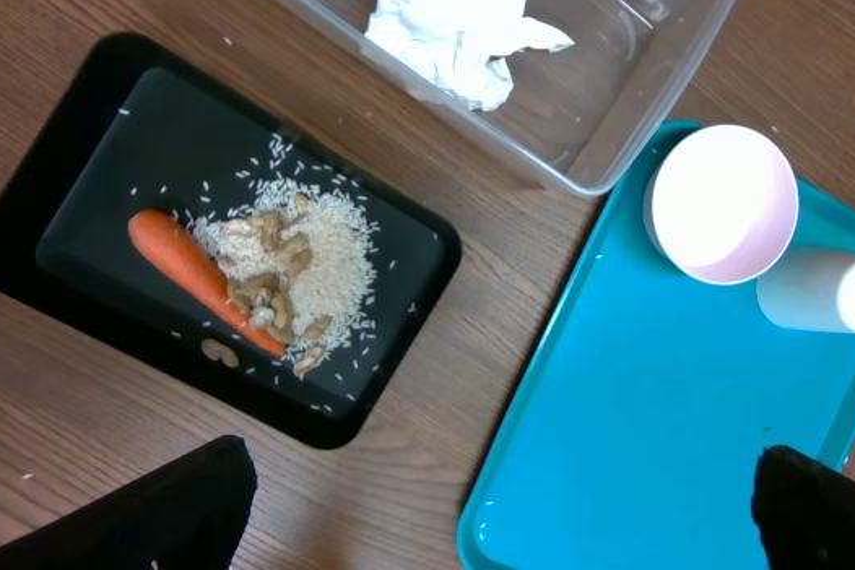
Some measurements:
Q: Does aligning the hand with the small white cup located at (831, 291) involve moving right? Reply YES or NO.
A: YES.
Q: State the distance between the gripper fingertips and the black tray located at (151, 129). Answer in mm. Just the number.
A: 398
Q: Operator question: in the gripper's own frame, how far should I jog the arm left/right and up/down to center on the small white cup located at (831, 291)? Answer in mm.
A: right by 239, down by 106
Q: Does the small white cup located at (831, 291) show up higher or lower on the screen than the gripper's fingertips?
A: Higher.
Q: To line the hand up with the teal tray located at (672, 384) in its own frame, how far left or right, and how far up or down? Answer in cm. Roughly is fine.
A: right by 14, down by 21
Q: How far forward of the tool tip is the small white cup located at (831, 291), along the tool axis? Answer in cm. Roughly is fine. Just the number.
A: 27
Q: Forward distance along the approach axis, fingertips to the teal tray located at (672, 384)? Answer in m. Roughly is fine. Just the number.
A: 0.30
